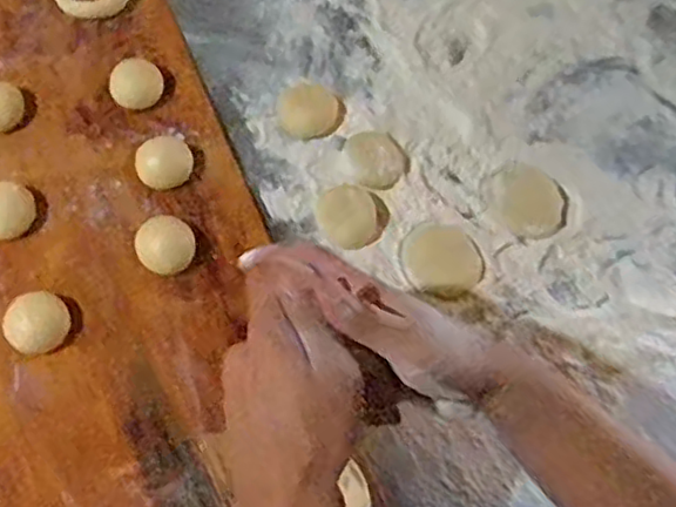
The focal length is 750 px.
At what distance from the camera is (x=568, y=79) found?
0.739 m

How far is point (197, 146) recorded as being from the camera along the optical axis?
2.068ft

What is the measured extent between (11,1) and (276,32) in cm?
25.0

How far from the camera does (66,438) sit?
0.529m

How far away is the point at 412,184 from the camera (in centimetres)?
64.8

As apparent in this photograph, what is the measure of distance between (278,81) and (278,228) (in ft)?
0.474

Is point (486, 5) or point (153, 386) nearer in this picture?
point (153, 386)

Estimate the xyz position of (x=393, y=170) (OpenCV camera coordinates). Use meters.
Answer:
(0.045, -0.070, 0.642)

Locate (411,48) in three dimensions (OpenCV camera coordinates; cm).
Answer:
(6.7, -19.2, 71.0)

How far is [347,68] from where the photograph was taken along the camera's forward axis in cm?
69.2

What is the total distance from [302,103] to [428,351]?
0.313 m

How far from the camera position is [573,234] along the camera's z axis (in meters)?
0.663

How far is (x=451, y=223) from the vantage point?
2.115 feet

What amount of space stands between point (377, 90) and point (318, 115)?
0.215 feet

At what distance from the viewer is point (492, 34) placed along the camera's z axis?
2.408 ft

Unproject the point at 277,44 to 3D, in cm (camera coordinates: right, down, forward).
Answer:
(-5.7, -19.5, 69.1)

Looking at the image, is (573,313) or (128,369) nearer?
(128,369)

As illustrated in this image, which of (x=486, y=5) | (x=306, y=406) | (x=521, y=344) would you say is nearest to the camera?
(x=306, y=406)

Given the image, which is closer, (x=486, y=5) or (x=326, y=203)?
(x=326, y=203)

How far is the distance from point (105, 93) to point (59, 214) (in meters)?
0.119

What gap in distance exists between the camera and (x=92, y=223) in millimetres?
596

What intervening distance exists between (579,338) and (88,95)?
0.452 meters

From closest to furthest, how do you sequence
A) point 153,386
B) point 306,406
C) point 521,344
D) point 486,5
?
point 306,406 < point 153,386 < point 521,344 < point 486,5
